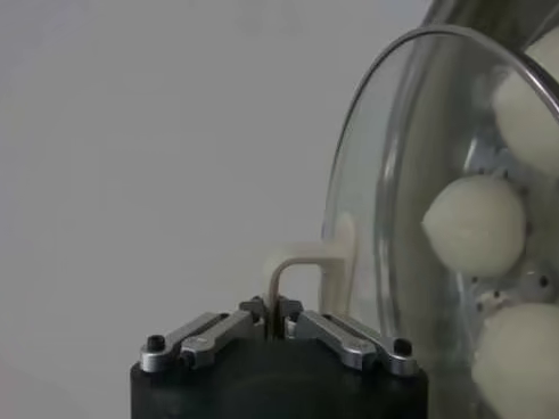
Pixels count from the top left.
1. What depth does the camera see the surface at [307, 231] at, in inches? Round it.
20 inches
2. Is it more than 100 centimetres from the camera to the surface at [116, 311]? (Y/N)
N
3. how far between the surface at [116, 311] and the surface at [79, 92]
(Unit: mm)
307 millimetres
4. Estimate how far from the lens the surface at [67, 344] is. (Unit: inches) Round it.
21 inches
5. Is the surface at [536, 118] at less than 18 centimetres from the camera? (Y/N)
N
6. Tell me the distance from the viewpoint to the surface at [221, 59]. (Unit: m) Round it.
0.46 metres
